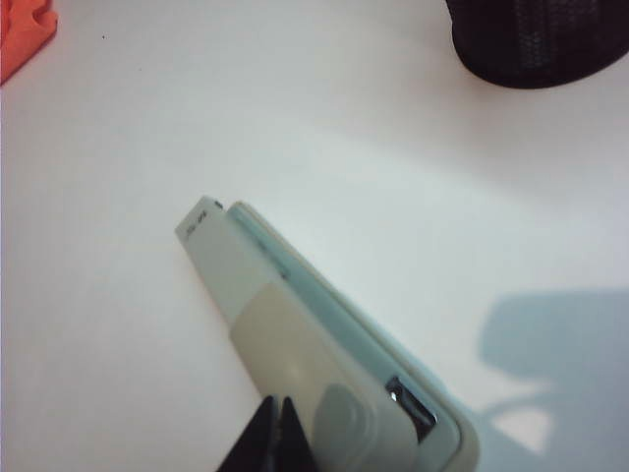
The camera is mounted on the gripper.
how far away is the spot at (5, 175) from the camera in this shot
Give it in mm.
=> 390 mm
how far away is the spot at (580, 59) from the camera in this shot
Give it in mm.
=> 177 mm
how far away is the spot at (446, 163) from the camera in this shot
Give it in mm.
=> 196 mm
how far away is the spot at (240, 258) from the camera in this shot
Give it in mm.
=> 176 mm
how far away is the spot at (29, 429) from the camera in this shot
Give it in mm.
=> 262 mm
how far away is the spot at (445, 451) from the camera in this shot
Give it in mm.
=> 150 mm
Quick one: depth of the spot at (575, 394)? Give it in mm.
=> 145 mm
I'm wondering how far the spot at (446, 163) is from the spot at (580, 59). Give it in mm.
=> 63 mm
